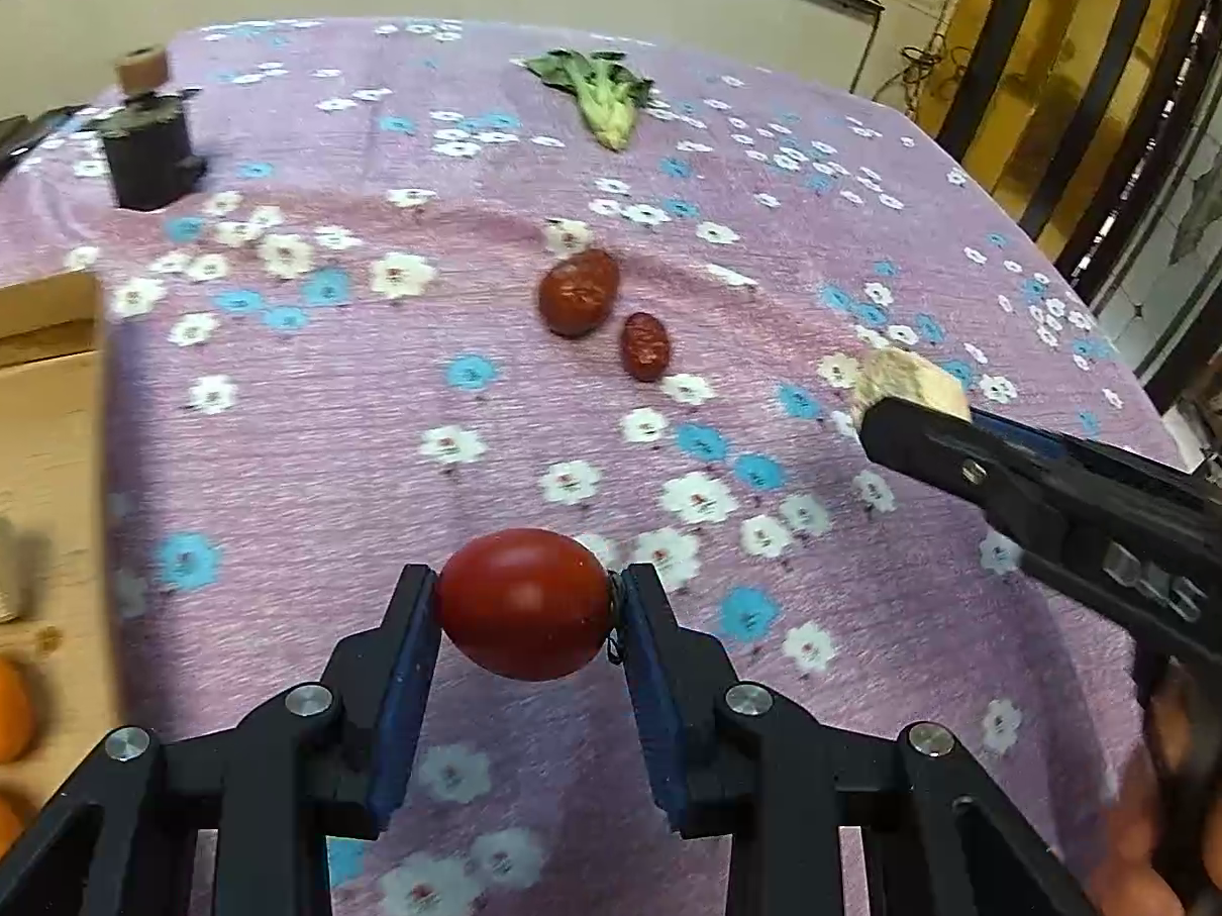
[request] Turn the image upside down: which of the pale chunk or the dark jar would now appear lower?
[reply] The dark jar
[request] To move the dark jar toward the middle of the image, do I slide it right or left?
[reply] Right
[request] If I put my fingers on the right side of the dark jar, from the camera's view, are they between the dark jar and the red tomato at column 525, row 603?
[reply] Yes
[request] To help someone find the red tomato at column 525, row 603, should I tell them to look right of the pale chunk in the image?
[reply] No
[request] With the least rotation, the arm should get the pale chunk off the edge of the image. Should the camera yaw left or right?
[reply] Left
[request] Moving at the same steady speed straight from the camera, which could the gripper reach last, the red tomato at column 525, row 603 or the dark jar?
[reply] The dark jar
